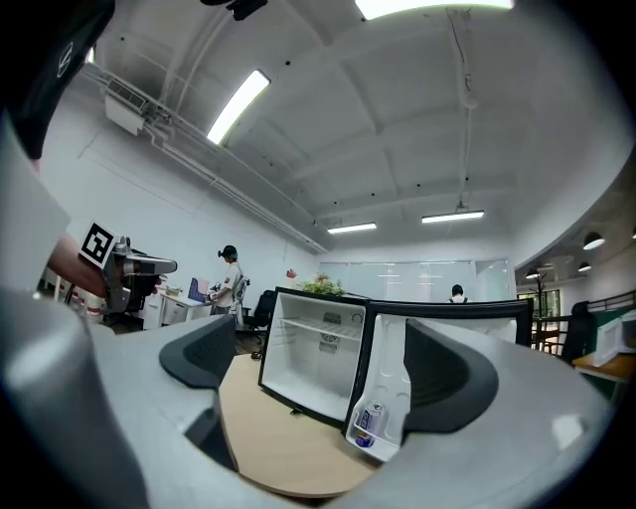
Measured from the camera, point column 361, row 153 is 104 inches away.
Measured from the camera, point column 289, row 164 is 126 inches away.
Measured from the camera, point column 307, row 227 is 187 inches away.
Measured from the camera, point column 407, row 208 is 143 inches away.
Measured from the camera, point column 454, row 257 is 128 inches away.
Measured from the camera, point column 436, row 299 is 126 inches away.
